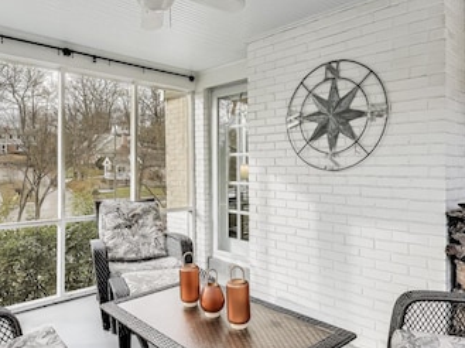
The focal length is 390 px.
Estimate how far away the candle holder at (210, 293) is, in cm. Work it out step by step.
Opposite edges: (213, 271), (208, 316)
Actual span ≈ 22.4 cm
Span in pixels = √((213 - 208)² + (316 - 271)²) = 45 px
Distance = focal length · actual span / span in pixels = 390 · 22.4 / 45 = 194.1 cm
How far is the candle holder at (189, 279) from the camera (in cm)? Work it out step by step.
Opposite edges: (189, 251), (189, 306)
Actual span ≈ 29.3 cm
Span in pixels = 306 - 251 = 55 px
Distance = focal length · actual span / span in pixels = 390 · 29.3 / 55 = 207.8 cm
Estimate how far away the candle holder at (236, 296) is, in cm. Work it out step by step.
Opposite edges: (237, 264), (239, 328)
Actual span ≈ 29.5 cm
Span in pixels = √((239 - 237)² + (328 - 264)²) = 64 px
Distance = focal length · actual span / span in pixels = 390 · 29.5 / 64 = 179.8 cm
